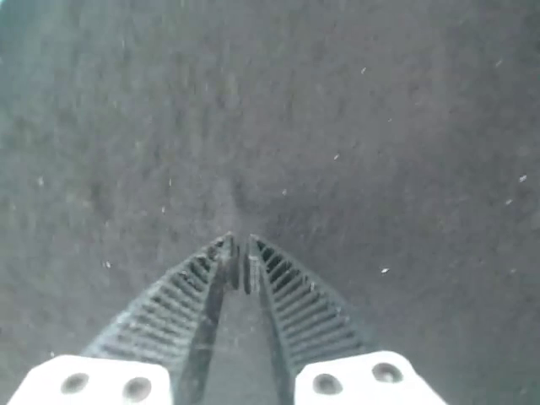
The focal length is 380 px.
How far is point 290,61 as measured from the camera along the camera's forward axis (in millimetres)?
153

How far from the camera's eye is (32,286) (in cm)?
14.6

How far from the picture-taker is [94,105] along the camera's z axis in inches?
5.53

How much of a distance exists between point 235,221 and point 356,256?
48mm

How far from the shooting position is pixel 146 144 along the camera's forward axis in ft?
0.469

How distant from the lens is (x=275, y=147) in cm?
15.8

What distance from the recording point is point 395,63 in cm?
15.2

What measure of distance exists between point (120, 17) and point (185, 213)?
0.083 meters

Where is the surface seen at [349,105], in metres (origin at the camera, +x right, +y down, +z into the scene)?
(0.034, -0.038, 0.155)

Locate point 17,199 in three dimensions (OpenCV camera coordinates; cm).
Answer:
(-9.4, 0.0, 14.4)

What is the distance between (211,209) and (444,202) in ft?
0.315

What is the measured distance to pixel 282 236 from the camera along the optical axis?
5.62 inches

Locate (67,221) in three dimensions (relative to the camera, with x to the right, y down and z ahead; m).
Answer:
(-0.075, 0.008, 0.144)

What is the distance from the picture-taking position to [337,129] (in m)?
0.157

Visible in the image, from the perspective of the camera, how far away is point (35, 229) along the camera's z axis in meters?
0.144

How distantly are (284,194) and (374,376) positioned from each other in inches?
3.06
